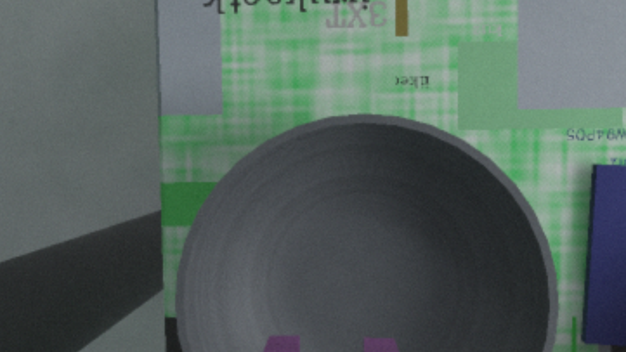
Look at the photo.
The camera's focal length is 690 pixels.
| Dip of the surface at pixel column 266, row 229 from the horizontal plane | 35° |
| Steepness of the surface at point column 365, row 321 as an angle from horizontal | 0° |
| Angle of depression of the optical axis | 85° |
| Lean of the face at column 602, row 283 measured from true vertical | 90° |
